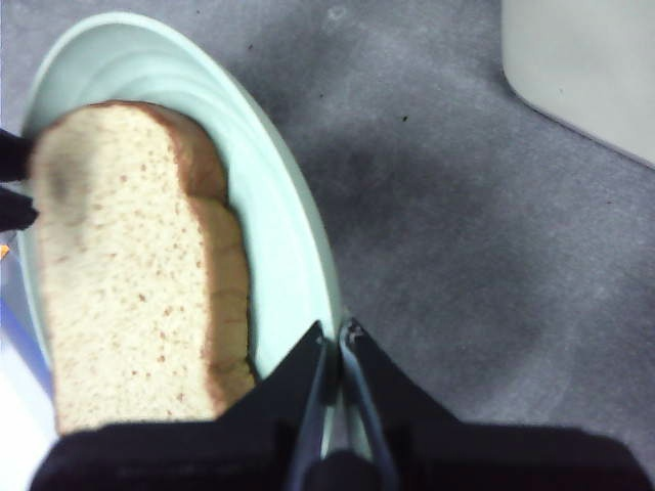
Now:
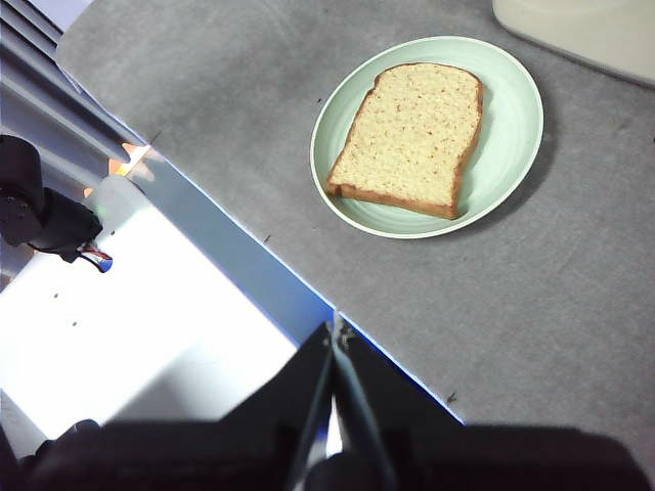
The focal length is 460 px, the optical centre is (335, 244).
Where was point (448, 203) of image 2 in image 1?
hidden
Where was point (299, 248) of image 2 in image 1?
hidden
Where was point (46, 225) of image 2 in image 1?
out of view
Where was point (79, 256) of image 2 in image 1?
out of view
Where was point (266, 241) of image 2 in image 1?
hidden
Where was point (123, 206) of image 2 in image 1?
out of view
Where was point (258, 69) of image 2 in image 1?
hidden
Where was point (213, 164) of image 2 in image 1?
hidden
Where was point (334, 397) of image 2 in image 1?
on the gripper
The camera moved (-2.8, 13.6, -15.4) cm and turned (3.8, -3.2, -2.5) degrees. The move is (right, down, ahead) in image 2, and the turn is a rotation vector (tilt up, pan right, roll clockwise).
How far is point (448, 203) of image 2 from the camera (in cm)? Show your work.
Same point in image 1: hidden, so can't triangulate
Depth by eye ≈ 36.5 cm
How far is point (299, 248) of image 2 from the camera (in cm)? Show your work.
Same point in image 1: hidden, so can't triangulate
Depth by eye ≈ 42.8 cm
